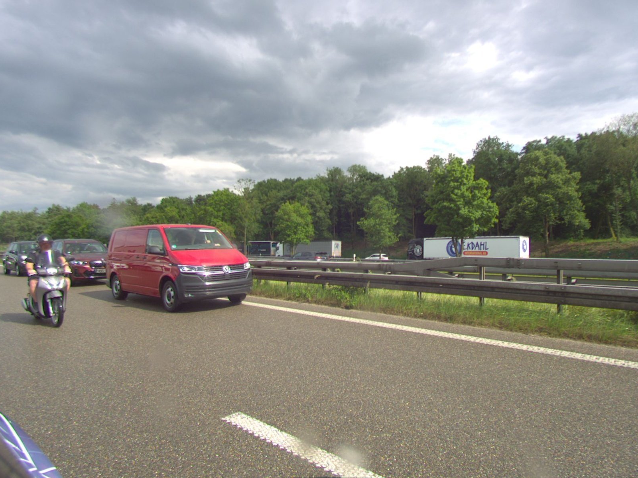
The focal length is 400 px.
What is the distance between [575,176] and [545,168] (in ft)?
11.8

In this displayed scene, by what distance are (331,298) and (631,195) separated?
185ft

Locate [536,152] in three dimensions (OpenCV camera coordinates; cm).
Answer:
(2905, -1122, 5225)

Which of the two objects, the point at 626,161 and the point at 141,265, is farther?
the point at 626,161

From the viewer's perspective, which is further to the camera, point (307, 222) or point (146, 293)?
point (307, 222)

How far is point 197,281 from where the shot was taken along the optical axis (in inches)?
326

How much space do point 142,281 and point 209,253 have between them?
193 centimetres

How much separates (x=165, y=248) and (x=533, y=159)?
53669 mm

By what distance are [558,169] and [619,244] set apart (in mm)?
14061

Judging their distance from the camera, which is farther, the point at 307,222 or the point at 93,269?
the point at 307,222

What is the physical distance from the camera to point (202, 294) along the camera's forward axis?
27.3ft

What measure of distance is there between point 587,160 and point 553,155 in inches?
311

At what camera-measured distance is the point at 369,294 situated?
9040 millimetres

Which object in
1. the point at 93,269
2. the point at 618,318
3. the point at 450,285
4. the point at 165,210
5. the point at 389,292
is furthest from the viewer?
the point at 165,210

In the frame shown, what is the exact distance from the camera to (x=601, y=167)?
56100 millimetres

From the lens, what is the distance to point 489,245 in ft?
161

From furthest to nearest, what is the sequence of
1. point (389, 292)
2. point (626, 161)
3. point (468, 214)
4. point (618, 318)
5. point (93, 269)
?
point (626, 161), point (468, 214), point (93, 269), point (389, 292), point (618, 318)

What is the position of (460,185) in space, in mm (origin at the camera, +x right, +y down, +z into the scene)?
(13477, -5000, 37479)

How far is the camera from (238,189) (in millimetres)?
64079

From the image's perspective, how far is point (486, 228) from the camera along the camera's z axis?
38.9m

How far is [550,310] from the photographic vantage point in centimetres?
655

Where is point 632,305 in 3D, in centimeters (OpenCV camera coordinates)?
(447, 92, 555)

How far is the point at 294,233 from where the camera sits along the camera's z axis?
5612 cm
